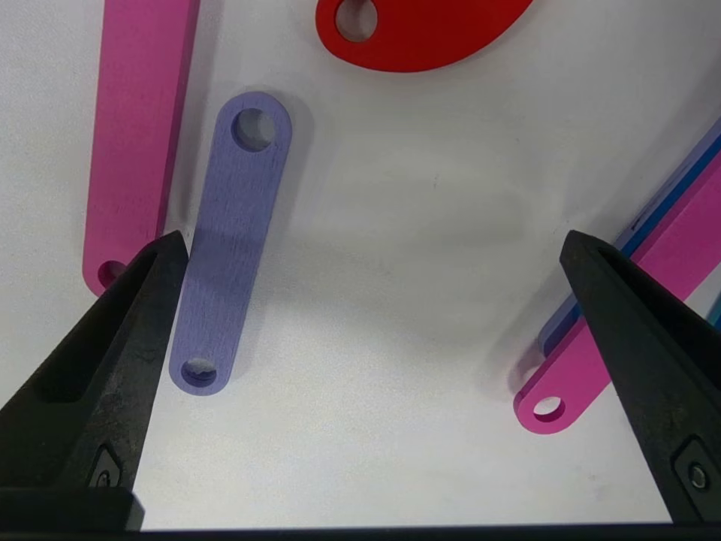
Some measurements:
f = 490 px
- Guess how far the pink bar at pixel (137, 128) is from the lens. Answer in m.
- 0.113 meters.
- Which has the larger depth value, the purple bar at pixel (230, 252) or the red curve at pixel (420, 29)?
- The purple bar.
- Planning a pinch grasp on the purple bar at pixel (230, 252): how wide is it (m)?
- 0.018 meters.
